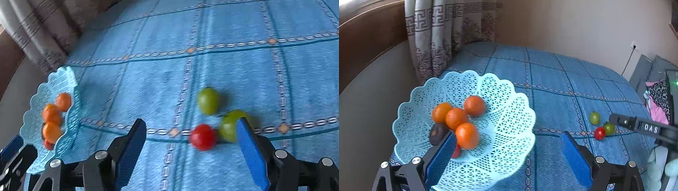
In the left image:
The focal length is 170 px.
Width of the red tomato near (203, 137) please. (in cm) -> 2.8 centimetres
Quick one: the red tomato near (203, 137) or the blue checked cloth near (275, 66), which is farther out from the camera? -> the blue checked cloth
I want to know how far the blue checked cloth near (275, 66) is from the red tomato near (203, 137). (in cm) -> 13.0 centimetres
